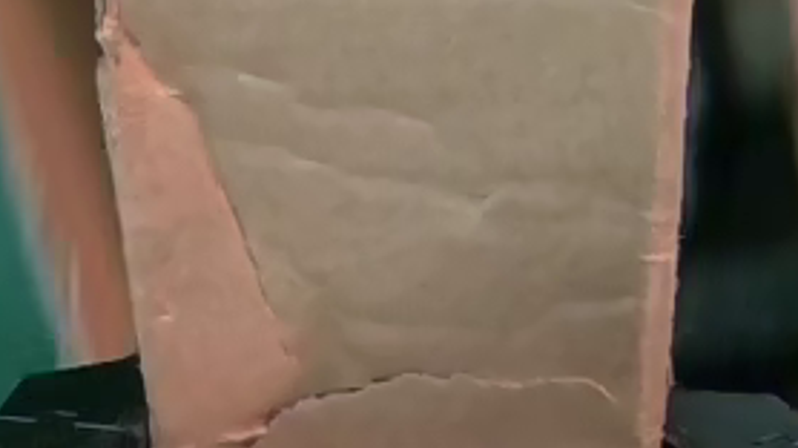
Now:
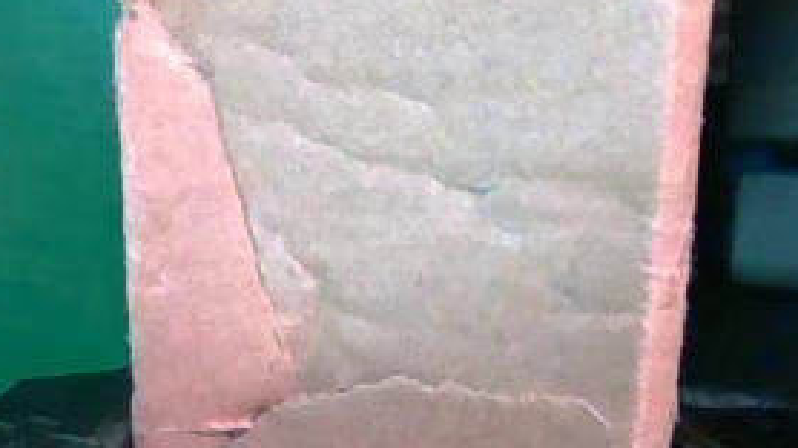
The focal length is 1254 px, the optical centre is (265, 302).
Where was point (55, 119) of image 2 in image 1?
out of view
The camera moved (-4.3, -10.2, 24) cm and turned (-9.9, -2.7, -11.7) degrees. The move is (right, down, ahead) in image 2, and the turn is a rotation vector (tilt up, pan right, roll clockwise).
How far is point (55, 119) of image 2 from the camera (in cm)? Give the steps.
Same point in image 1: out of view, so can't triangulate
Depth by eye ≈ 144.0 cm
